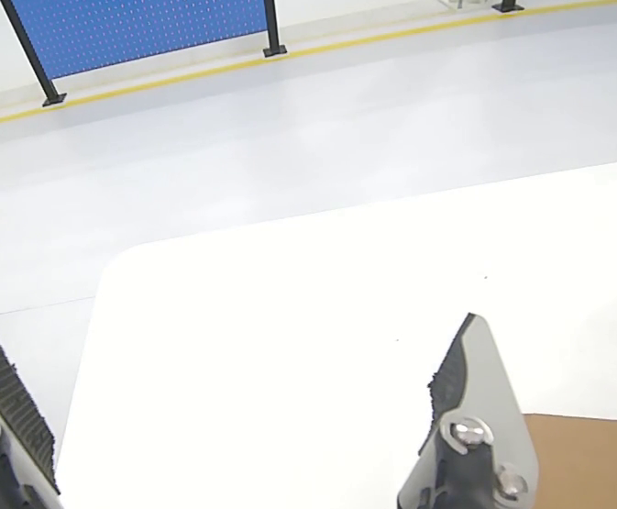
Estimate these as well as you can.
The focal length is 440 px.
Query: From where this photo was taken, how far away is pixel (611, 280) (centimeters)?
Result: Roughly 41.7 cm.
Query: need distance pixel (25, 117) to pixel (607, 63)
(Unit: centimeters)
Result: Roughly 323.4 cm.
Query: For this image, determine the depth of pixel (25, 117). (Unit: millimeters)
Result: Roughly 2604 mm.
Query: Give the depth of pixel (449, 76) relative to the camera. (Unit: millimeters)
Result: Roughly 2403 mm.
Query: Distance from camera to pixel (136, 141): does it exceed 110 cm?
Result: Yes.
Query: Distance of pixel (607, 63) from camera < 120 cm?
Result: No.
